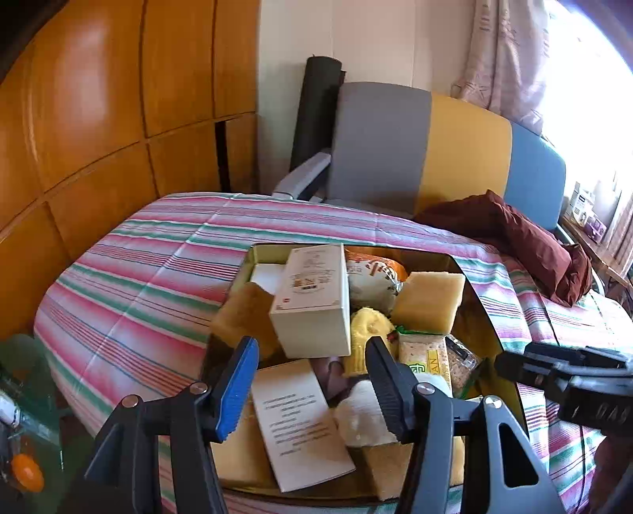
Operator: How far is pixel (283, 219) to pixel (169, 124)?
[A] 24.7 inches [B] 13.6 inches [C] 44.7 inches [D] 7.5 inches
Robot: [A] 24.7 inches
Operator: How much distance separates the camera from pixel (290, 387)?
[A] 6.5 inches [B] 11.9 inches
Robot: [A] 6.5 inches
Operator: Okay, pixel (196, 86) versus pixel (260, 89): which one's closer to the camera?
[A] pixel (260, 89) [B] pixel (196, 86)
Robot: [B] pixel (196, 86)
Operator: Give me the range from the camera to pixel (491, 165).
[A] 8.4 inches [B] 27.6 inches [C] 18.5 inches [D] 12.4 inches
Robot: [B] 27.6 inches
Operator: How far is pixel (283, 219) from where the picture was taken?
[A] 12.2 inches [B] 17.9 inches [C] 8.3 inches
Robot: [B] 17.9 inches
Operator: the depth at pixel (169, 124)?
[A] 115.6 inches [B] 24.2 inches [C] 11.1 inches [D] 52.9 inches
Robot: [B] 24.2 inches
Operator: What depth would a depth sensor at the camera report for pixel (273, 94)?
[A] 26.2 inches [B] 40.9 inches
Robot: [B] 40.9 inches
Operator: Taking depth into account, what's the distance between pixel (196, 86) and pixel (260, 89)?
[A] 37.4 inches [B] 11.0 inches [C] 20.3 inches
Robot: [C] 20.3 inches
